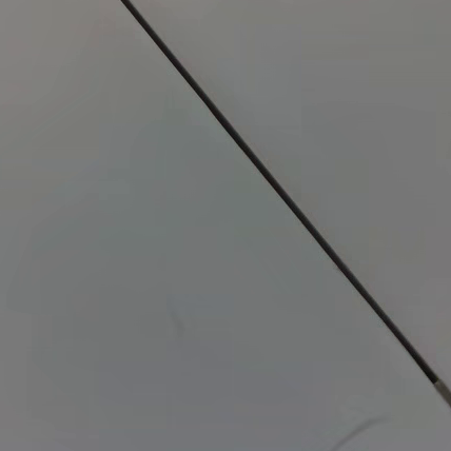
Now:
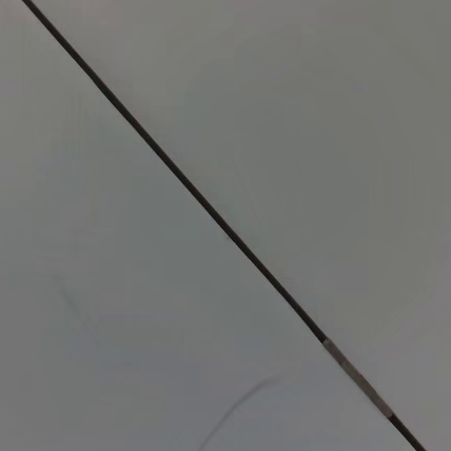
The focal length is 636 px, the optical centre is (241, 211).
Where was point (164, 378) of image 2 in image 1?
[270, 408]
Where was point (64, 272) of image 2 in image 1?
[176, 296]
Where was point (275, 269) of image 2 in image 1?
[385, 303]
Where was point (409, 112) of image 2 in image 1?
out of view
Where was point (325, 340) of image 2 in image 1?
[436, 382]
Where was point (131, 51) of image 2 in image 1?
[246, 80]
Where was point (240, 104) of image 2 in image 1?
[354, 135]
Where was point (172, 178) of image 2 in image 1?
[283, 207]
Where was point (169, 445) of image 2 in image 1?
out of view
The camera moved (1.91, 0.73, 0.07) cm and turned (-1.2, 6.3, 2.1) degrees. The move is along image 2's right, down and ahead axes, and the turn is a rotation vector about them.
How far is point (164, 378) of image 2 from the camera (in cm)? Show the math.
Match in image 1: (270, 408)
Lens distortion: small
With the camera's turn undone = (270, 408) rotated by (1.2, -6.3, -2.1) degrees = (207, 394)
Disparity in x = 207 - 164 = 43 px
Pixels from centre = 207 - 241 = -34 px
Depth = (focal length × move right - pixels from centre × move ahead) / disparity = (636 × 1.91 - (-34) × 0.07) / 43 = (1214.76 - (-2.38)) / 43 = 1217.14 / 43 = 28.3 cm
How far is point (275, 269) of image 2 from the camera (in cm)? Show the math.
Match in image 1: (385, 303)
Lens distortion: small
With the camera's turn undone = (385, 303) rotated by (1.2, -6.3, -2.1) degrees = (316, 284)
Disparity in x = 316 - 275 = 41 px
Pixels from centre = 316 - 241 = 75 px
Depth = (focal length × move right - pixels from centre × move ahead) / disparity = (636 × 1.91 - 75 × 0.07) / 41 = (1214.76 - 5.25) / 41 = 1209.51 / 41 = 29.5 cm
